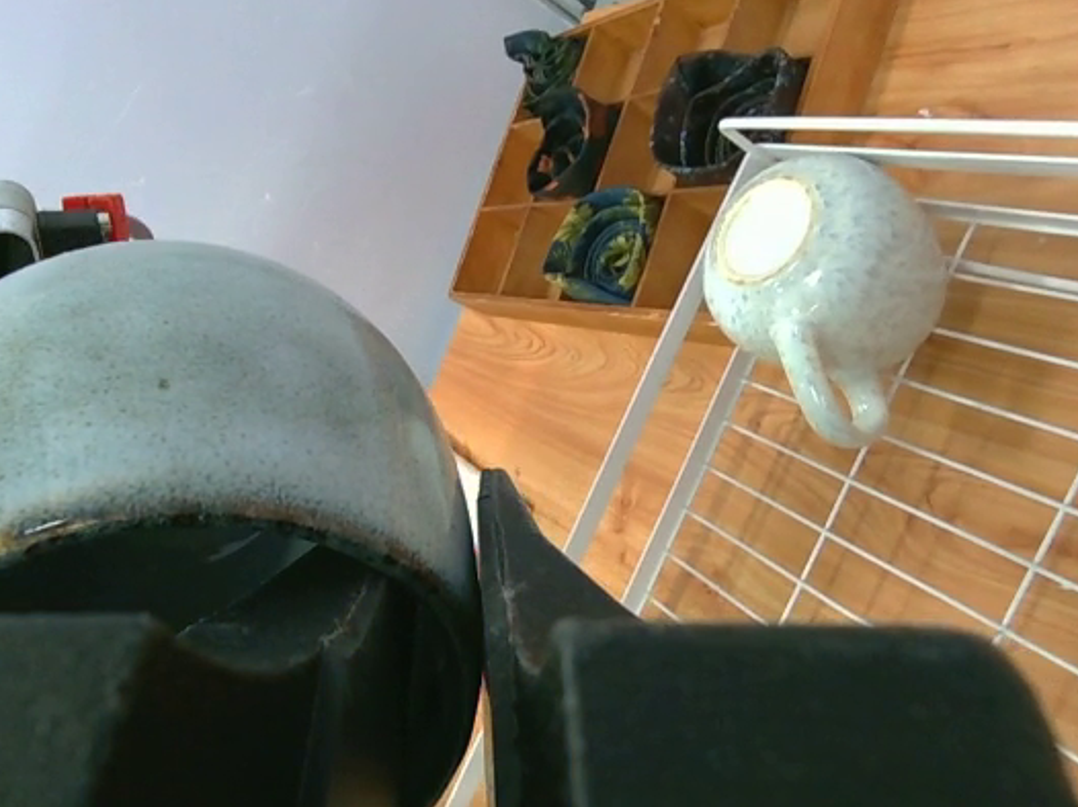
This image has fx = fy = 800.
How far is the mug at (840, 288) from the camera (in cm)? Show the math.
Real span ~ 10.2 cm
Edges: (744, 186), (904, 357)
Span in pixels = sqrt((904 - 744)**2 + (357 - 186)**2) = 234 px
Depth = focal length * real span / span in pixels = 800 * 10.2 / 234 = 34.9 cm
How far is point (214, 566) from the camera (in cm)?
13.0
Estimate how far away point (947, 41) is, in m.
0.453
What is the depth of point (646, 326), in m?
0.546
